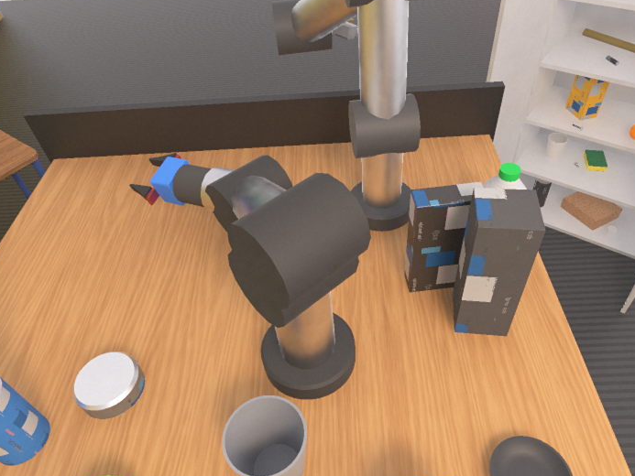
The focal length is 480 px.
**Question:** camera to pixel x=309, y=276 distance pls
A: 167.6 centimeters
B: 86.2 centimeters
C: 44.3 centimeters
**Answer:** C: 44.3 centimeters

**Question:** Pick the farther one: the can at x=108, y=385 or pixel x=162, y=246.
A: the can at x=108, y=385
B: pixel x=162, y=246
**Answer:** B: pixel x=162, y=246

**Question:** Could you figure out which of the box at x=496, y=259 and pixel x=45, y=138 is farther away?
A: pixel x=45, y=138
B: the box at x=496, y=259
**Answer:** A: pixel x=45, y=138

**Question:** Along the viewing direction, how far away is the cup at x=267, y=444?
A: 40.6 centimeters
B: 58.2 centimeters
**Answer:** B: 58.2 centimeters

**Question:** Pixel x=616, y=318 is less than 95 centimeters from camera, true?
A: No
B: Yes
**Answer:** A: No

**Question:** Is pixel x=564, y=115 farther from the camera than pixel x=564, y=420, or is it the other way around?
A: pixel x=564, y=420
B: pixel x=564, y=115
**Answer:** B: pixel x=564, y=115

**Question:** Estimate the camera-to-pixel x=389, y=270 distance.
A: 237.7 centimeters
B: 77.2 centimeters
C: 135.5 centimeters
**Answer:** B: 77.2 centimeters

